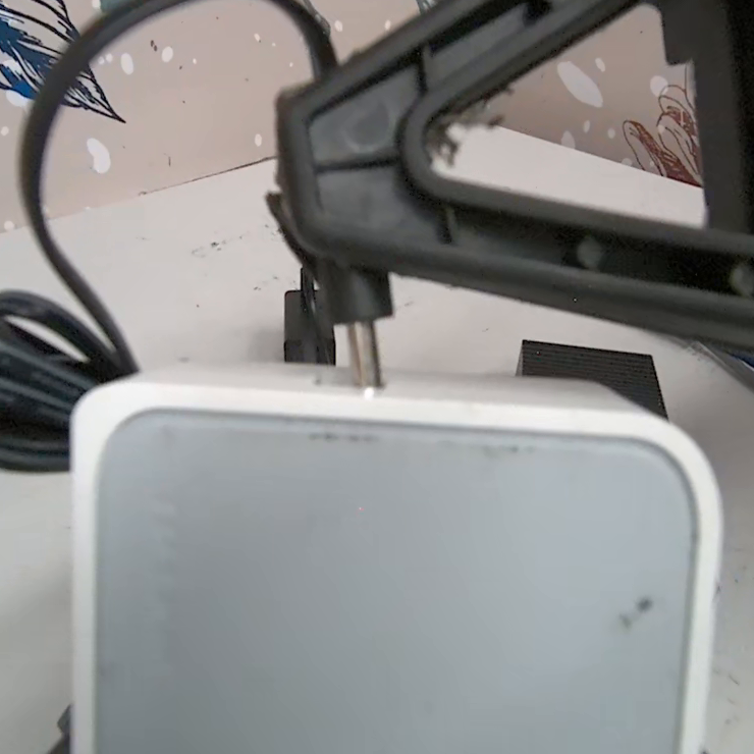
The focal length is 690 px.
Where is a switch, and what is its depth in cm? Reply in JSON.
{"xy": [389, 649], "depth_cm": 7.2}
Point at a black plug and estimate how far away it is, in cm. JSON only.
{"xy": [354, 298], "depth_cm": 7.8}
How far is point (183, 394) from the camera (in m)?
0.073
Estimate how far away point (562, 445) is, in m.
0.072
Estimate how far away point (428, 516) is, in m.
0.072
